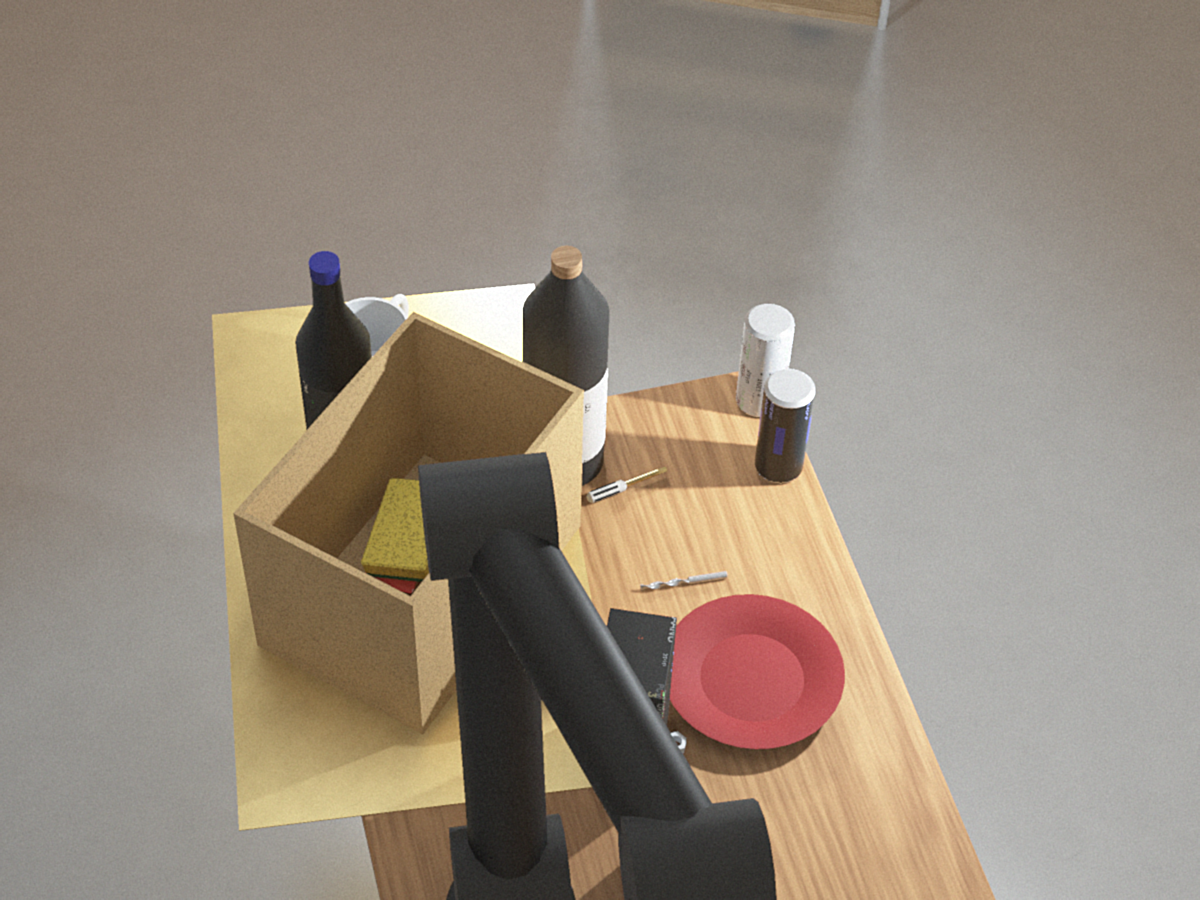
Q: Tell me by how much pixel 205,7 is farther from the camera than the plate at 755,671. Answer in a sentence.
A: The front-to-back separation from the plate at 755,671 back to pixel 205,7 is 1.65 m.
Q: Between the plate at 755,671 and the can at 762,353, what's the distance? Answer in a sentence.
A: The direct distance between the plate at 755,671 and the can at 762,353 works out to 0.35 m.
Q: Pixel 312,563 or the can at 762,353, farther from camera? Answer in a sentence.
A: Out of pixel 312,563 and the can at 762,353, the one further from the camera is the can at 762,353.
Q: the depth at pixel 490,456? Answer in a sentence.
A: From the viewpoint of this photo, pixel 490,456 is 2.24 m away.
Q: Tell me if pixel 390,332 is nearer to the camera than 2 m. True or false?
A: false
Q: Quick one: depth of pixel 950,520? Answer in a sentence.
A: The estimated depth of pixel 950,520 from the camera is 3.10 m.
